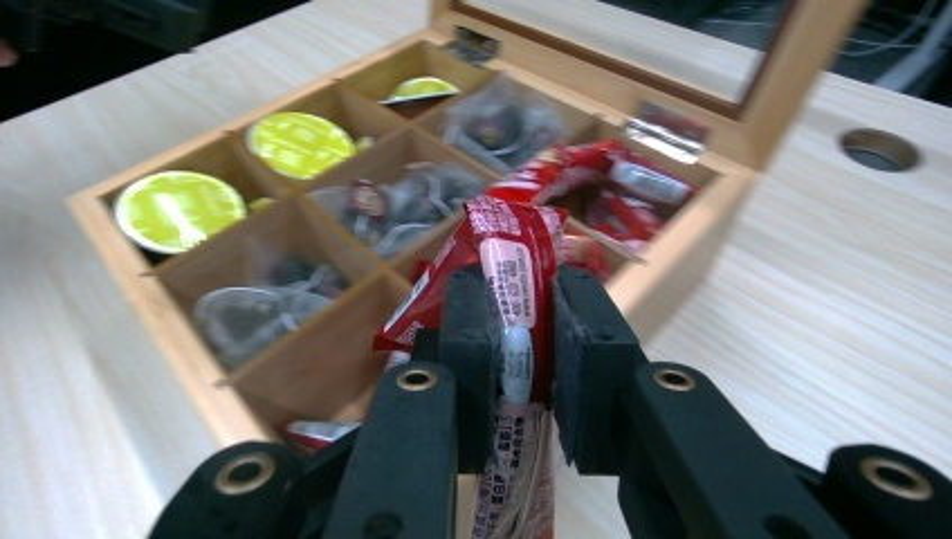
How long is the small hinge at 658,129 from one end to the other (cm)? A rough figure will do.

4 centimeters

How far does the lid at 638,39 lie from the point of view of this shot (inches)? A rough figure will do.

18 inches

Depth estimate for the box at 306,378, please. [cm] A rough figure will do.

19 centimeters

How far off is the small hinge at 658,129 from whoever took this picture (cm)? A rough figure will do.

24 centimeters

